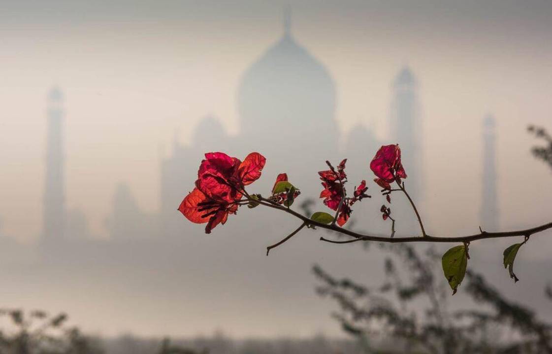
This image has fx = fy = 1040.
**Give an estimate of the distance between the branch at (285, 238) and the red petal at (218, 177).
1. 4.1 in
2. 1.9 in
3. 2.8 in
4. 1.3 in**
1. 4.1 in

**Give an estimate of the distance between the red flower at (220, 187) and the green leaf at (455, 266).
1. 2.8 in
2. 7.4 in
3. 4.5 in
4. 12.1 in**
2. 7.4 in

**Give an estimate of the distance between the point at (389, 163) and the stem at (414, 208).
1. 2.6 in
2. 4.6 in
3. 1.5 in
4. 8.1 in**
1. 2.6 in

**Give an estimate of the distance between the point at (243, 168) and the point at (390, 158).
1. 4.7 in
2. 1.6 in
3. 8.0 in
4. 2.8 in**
1. 4.7 in

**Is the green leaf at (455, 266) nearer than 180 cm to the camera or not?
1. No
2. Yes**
2. Yes

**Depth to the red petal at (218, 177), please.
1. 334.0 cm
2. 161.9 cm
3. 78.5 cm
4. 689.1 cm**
3. 78.5 cm

